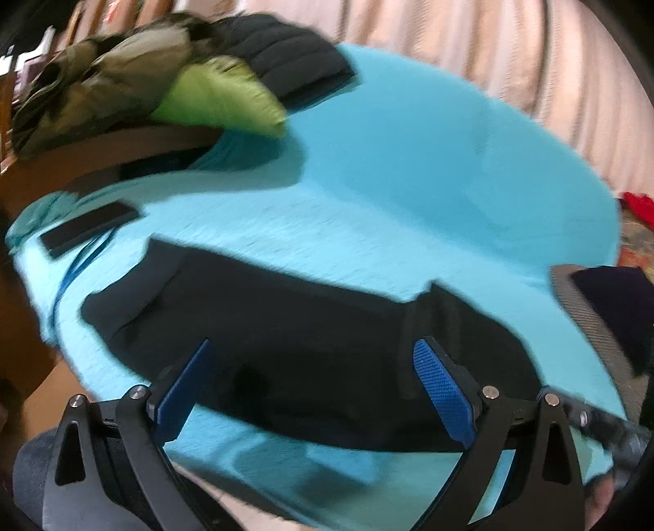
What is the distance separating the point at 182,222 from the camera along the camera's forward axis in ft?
0.985

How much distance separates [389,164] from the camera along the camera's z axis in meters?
0.581

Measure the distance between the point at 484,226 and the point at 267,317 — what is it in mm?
643

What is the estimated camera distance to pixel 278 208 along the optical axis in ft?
1.447

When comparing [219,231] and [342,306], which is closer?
[342,306]

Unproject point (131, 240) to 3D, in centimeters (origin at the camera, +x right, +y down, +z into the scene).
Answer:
(-21.4, -3.2, 23.4)

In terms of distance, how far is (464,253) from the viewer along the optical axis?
1.771ft

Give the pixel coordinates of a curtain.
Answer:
(531, 61)

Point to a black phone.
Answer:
(88, 231)

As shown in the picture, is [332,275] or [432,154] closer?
[332,275]

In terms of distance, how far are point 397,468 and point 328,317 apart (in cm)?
12.4

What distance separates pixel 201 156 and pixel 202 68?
0.916 feet

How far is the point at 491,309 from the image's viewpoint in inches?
12.95

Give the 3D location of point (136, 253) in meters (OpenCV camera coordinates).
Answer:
(-0.191, -0.016, 0.219)

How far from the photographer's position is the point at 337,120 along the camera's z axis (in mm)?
578

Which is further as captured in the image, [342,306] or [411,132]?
[411,132]

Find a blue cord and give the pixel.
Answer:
(78, 266)

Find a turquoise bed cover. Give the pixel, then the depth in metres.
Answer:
(409, 196), 0.590 metres

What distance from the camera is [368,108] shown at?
1.813 feet

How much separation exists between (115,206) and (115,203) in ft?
0.045

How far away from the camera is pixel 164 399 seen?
61 millimetres
